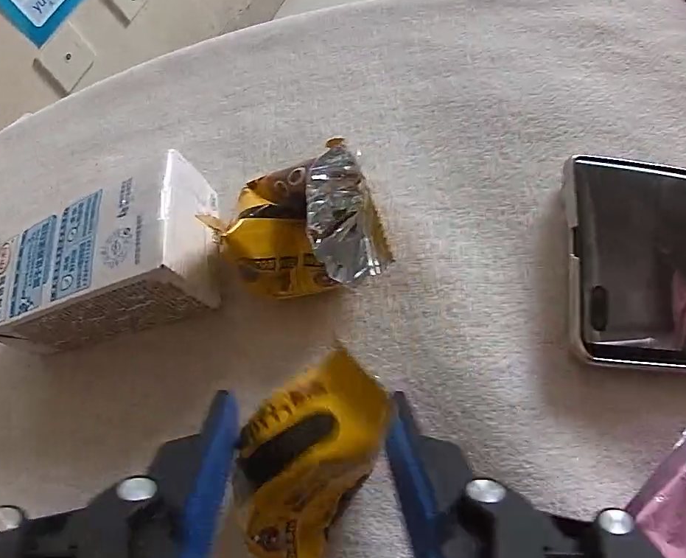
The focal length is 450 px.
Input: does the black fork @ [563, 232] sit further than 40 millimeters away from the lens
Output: not in the image
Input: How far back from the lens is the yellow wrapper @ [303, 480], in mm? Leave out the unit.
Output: 97
